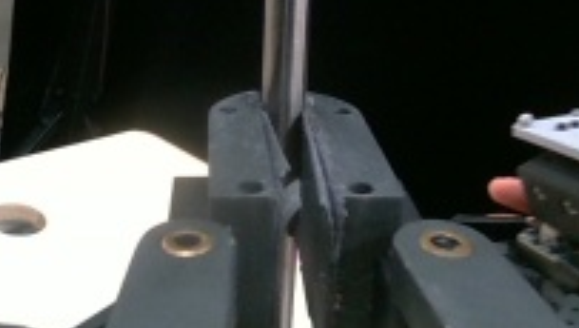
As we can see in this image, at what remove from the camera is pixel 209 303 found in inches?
2.44

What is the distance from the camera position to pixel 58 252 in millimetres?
465

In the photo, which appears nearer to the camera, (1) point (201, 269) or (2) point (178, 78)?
(1) point (201, 269)

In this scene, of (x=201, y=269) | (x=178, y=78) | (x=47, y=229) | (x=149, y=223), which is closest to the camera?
(x=201, y=269)

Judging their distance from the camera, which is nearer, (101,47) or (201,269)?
(201,269)

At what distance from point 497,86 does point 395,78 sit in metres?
0.189

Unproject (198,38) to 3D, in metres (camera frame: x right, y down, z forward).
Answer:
(-0.217, -0.296, 1.426)

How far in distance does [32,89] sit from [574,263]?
1337 millimetres

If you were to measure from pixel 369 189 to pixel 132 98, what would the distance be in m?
1.537

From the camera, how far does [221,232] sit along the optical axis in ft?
0.241

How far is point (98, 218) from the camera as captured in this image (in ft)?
1.723

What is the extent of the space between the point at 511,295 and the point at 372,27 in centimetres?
122.0

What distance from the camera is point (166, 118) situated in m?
1.520

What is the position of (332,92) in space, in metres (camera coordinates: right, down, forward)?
(0.086, -0.151, 1.310)

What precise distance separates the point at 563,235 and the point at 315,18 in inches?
41.33

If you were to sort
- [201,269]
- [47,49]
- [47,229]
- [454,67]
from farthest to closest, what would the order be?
[47,49] → [454,67] → [47,229] → [201,269]

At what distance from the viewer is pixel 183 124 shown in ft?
4.918

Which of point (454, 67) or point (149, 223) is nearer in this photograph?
point (149, 223)

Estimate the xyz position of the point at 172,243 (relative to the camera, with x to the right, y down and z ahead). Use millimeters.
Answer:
(-14, 9, 72)

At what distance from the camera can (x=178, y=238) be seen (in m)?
0.073

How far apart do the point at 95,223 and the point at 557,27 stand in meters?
0.913

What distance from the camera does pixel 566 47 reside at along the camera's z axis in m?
1.115

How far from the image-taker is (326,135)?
97mm
